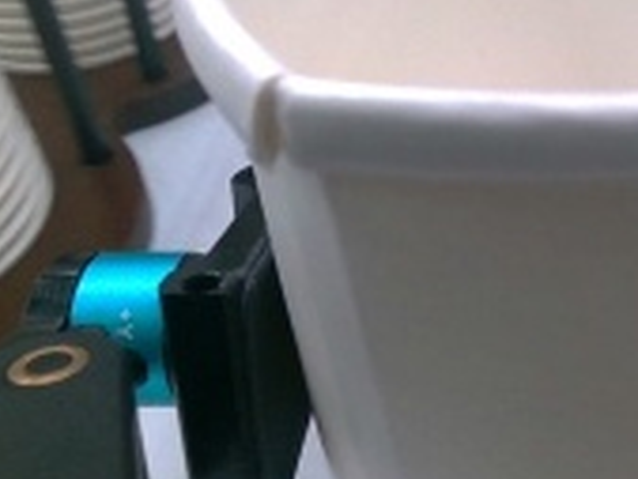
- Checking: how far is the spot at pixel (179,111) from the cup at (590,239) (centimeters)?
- About 21.9 cm.
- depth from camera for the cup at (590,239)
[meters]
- Its depth is about 0.047 m.
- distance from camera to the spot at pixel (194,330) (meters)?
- Roughly 0.080 m from the viewpoint.
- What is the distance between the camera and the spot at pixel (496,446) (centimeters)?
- About 6.3 cm from the camera.
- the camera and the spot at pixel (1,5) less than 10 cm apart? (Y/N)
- N
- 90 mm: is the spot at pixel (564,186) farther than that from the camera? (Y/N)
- N
